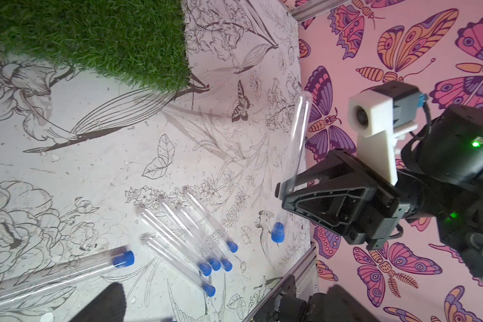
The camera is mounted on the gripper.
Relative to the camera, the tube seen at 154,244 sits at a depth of 29.8 cm.
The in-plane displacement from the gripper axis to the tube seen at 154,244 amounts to 9.6 cm left and 12.9 cm down.
